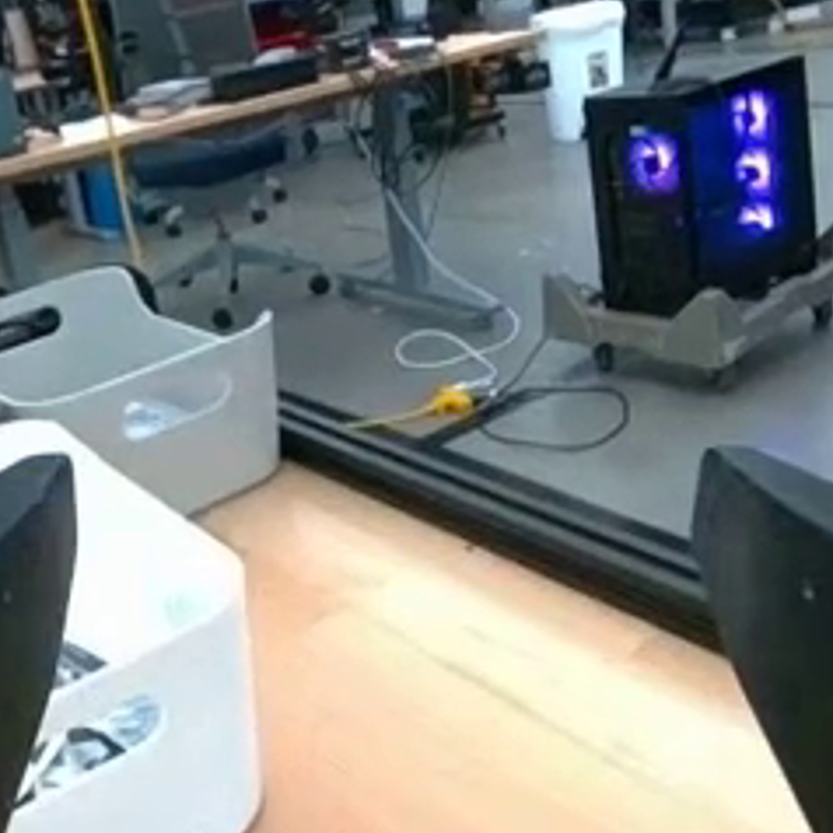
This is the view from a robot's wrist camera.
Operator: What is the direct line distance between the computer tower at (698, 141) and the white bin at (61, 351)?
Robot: Straight line: 2.11m.
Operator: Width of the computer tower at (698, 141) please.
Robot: It's about 0.52m across.
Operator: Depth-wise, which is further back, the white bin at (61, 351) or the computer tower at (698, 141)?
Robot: The computer tower is the more distant one.
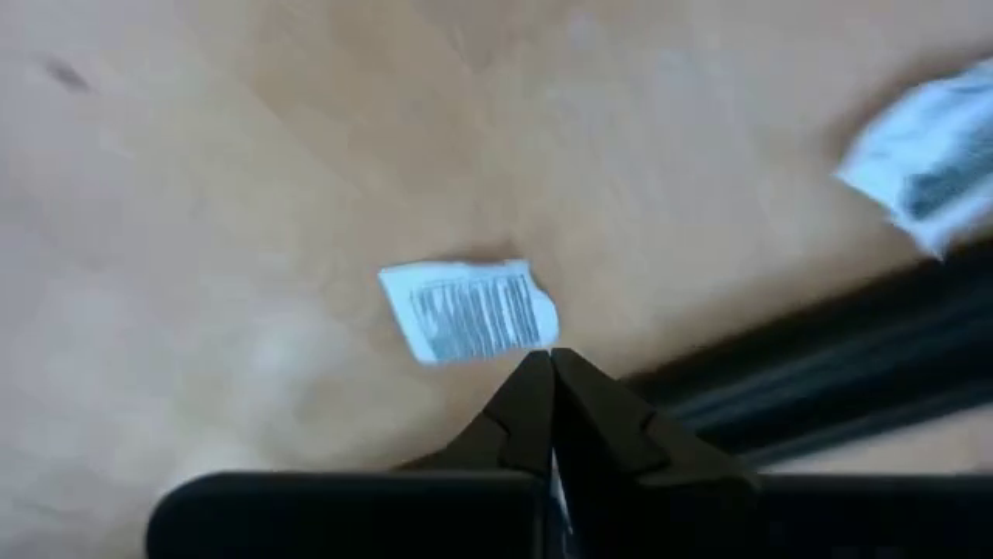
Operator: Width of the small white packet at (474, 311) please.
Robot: It's about 0.05m across.
